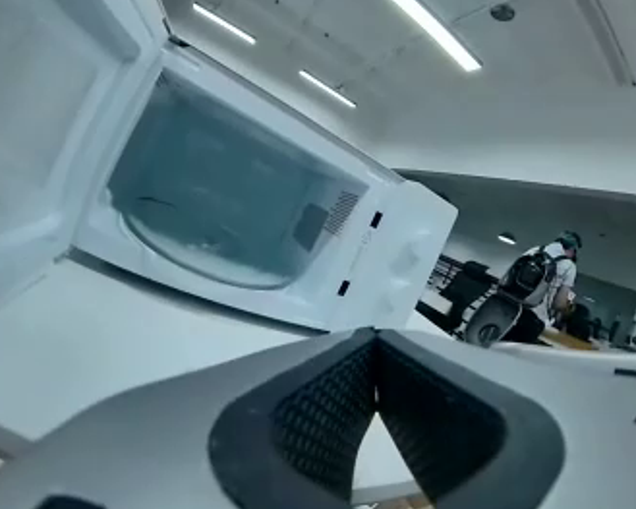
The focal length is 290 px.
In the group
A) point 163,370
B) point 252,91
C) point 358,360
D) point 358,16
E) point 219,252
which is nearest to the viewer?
point 358,360

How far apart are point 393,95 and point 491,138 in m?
2.39

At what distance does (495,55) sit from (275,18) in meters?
4.03

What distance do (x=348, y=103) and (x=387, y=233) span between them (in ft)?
18.82

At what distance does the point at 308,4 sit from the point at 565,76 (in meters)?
3.92

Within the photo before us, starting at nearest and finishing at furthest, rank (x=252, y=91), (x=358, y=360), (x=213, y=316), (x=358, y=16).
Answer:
1. (x=358, y=360)
2. (x=252, y=91)
3. (x=213, y=316)
4. (x=358, y=16)

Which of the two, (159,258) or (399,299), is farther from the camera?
(399,299)

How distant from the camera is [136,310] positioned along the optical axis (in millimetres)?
281

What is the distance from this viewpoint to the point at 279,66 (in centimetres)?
497.3

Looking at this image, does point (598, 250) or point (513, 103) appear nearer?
point (513, 103)

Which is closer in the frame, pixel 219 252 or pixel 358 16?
pixel 219 252

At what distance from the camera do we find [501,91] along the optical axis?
10.102 feet

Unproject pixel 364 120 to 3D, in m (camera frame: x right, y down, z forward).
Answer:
(0.876, -2.638, 5.308)

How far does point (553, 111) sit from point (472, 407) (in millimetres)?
3824

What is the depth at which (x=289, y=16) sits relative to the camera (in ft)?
13.27

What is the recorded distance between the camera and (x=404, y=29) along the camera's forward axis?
3059mm

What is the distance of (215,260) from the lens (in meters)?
0.37

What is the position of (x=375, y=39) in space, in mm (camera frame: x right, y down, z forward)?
(791, -3233, 3565)

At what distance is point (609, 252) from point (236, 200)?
17.938 ft

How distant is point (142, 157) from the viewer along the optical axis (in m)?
0.45

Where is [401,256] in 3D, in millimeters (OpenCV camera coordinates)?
(108, 5, 375)

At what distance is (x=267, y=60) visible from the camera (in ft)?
16.06

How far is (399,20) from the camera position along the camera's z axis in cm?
295.0
